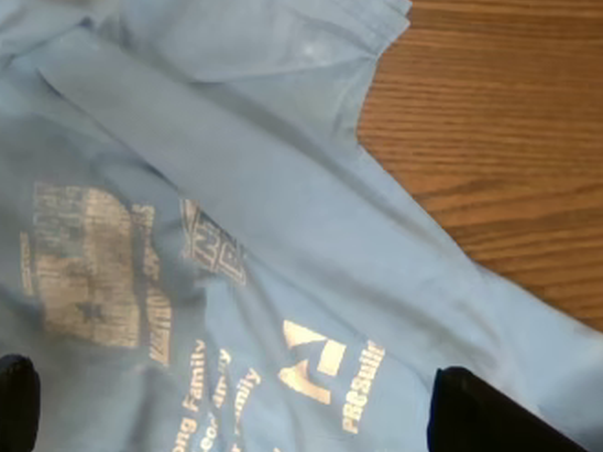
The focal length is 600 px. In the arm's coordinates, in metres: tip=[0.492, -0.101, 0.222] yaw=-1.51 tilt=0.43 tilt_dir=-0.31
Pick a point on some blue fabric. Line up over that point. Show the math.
Blue fabric: at (239, 299)
Going straight down, the gripper lands at: (167, 216)
Offset right in the image ≈ 0.039 m
Offset up in the image ≈ -0.046 m
Image right, in the arm's axes = (cos(yaw), sin(yaw)) = (cos(-1.51), sin(-1.51)) = (0.061, -0.998)
Image up, in the arm's axes = (-sin(yaw), cos(yaw)) = (0.998, 0.061)
Move = offset right * image right + offset up * image up = 0.039 * (0.061, -0.998) + (-0.046) * (0.998, 0.061) = (-0.044, -0.042) m
Goal = tip + move = (0.492, -0.101) + (-0.044, -0.042) = (0.448, -0.143) m
Length of the move = sqrt((-0.044)^2 + (-0.042)^2) = 0.061 m
Lined up before the move (within 0.02 m)? 0.061 >= 0.02, so no
